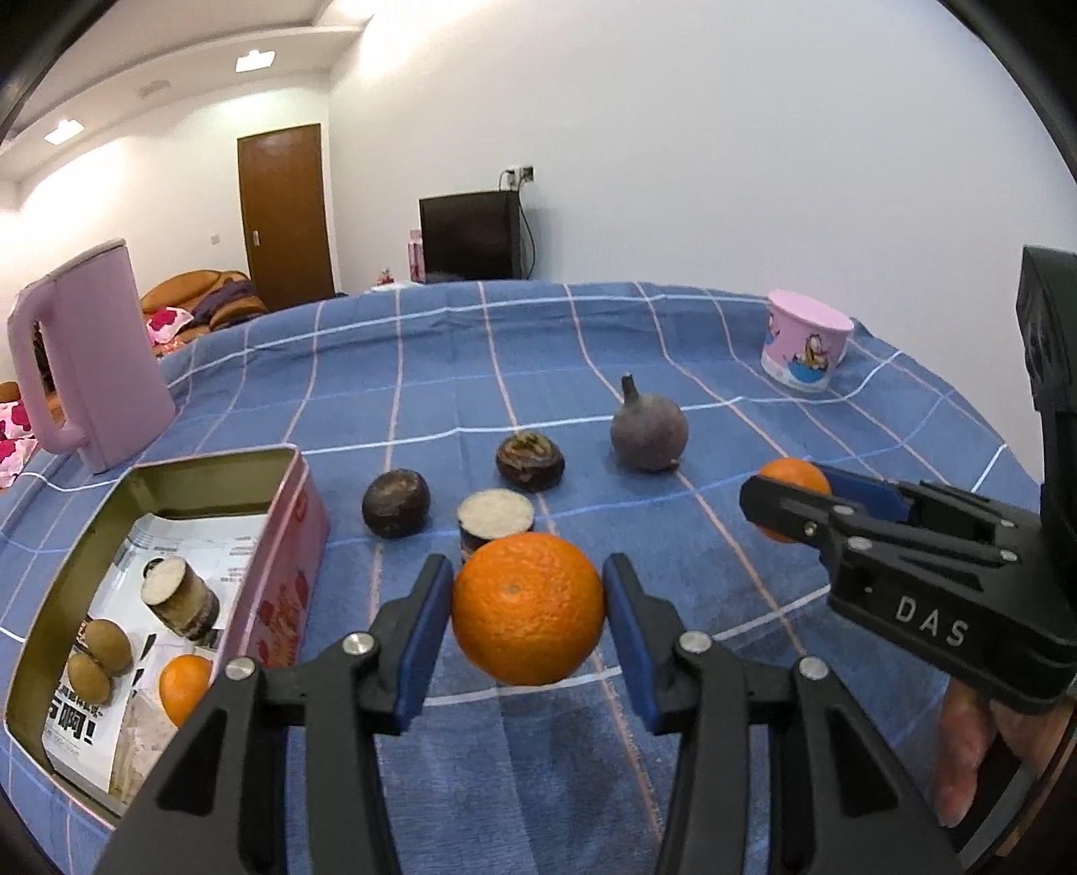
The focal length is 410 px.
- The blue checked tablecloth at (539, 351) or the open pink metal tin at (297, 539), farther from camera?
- the blue checked tablecloth
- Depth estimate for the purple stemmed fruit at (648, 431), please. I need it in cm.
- around 22.8 cm
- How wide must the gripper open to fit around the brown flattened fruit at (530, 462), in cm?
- around 3.7 cm
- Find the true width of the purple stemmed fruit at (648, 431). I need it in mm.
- around 47 mm
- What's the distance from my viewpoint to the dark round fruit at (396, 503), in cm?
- around 19.5 cm
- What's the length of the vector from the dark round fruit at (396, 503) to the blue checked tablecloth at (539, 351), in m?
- around 0.245 m
